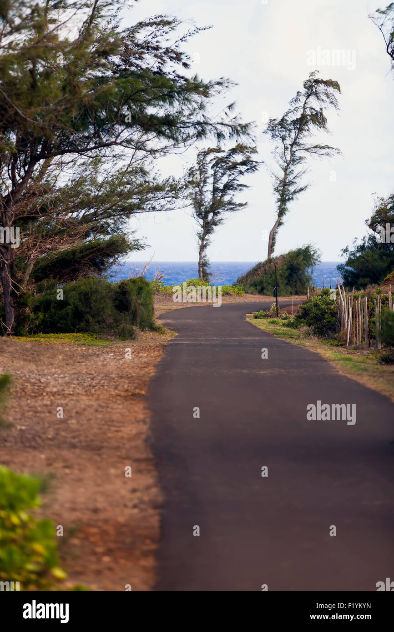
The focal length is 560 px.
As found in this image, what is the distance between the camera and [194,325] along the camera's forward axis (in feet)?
80.5

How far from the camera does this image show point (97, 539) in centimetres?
421

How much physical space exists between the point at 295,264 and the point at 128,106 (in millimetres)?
34986

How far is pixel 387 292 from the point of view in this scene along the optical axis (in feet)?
76.0

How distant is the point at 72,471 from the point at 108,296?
13.6 metres

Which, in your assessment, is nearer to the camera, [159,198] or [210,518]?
[210,518]

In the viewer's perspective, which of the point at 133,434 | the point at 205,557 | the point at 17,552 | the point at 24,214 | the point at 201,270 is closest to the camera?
the point at 17,552

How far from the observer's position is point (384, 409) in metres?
8.17

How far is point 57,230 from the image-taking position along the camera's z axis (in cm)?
1691

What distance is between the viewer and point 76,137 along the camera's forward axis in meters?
14.9

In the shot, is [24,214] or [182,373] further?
[24,214]

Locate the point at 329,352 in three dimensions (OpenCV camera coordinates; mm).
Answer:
(3503, 968, 14703)

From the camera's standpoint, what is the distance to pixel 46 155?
14.7 metres

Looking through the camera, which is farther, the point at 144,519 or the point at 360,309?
the point at 360,309

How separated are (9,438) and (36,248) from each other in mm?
10580

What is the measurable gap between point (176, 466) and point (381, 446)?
2496 mm

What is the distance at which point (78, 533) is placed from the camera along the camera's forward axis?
4309mm

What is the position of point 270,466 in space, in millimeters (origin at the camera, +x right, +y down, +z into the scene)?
(777, 1590, 5887)

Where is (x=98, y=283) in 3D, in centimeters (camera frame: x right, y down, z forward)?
(-335, -110, 1902)

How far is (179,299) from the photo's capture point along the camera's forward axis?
140 feet

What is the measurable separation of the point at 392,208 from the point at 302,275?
45.5 ft

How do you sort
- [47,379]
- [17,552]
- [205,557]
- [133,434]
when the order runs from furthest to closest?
1. [47,379]
2. [133,434]
3. [205,557]
4. [17,552]

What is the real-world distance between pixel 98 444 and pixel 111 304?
12642 millimetres
